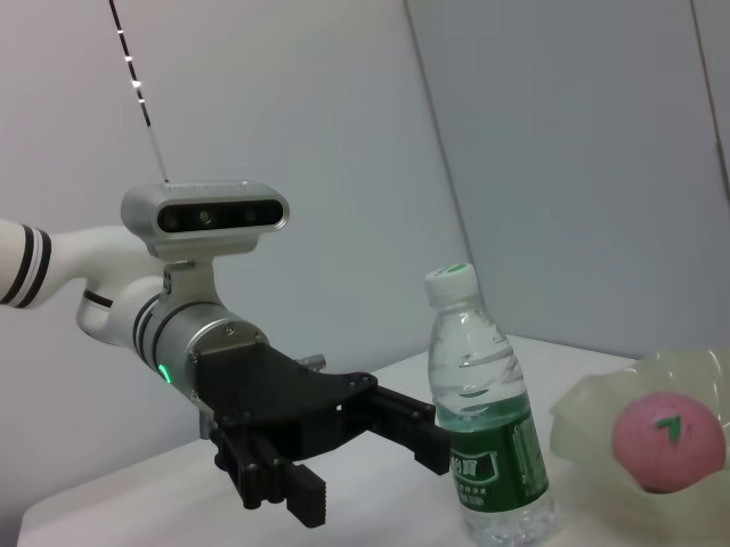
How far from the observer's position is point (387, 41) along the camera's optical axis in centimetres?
88.1

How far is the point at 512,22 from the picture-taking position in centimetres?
71.1

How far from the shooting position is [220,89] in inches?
32.65

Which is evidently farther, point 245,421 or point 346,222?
point 346,222

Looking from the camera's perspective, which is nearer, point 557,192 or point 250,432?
point 250,432

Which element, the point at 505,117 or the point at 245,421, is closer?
the point at 245,421

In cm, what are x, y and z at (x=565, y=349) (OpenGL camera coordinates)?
(21.8, -8.4, -78.6)

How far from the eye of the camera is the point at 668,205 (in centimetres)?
60.2

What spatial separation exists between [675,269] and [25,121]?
686 millimetres

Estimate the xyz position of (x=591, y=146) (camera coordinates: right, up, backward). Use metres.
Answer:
(0.209, 0.123, -0.664)

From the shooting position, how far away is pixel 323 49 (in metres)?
0.860

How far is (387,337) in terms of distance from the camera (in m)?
0.911

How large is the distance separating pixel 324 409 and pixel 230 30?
2.050ft

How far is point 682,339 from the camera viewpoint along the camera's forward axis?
2.079 feet

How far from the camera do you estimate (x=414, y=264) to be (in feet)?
2.994

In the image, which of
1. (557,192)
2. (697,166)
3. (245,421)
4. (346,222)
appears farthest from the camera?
(346,222)

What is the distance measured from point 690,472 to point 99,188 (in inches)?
26.11

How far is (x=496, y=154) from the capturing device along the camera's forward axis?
80.2 cm

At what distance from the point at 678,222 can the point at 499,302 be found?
0.323 meters

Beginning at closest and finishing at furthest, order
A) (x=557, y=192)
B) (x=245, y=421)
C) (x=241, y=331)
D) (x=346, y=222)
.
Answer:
1. (x=245, y=421)
2. (x=241, y=331)
3. (x=557, y=192)
4. (x=346, y=222)

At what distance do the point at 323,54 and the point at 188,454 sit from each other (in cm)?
50.2

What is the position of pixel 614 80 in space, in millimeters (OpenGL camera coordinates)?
(214, 173, -617)

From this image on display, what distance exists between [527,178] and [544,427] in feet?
0.958
